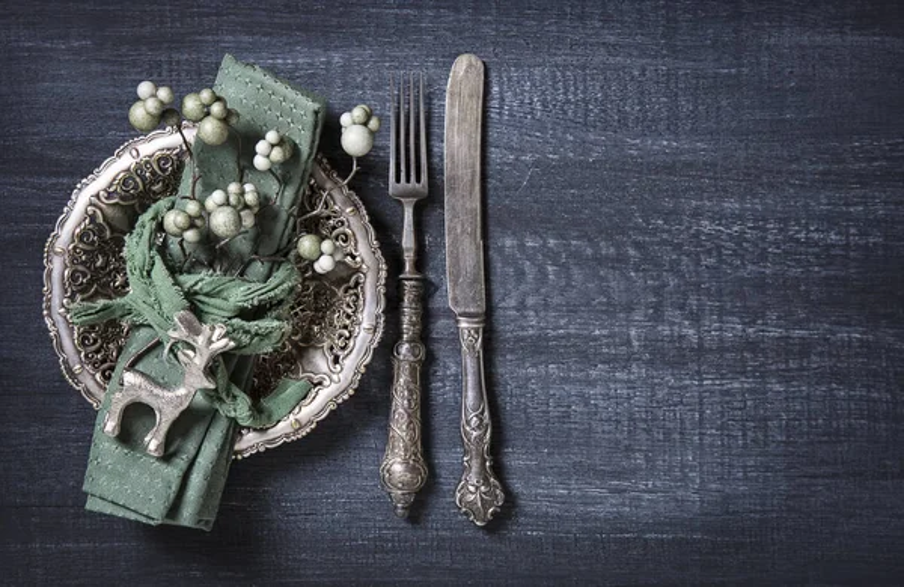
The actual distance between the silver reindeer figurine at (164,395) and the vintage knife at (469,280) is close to 0.16 metres.
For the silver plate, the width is 0.16 metres.
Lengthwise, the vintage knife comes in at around 0.23 metres.
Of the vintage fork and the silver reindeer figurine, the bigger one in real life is the vintage fork.
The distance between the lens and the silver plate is 0.88 metres.
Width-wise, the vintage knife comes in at 0.02 metres.
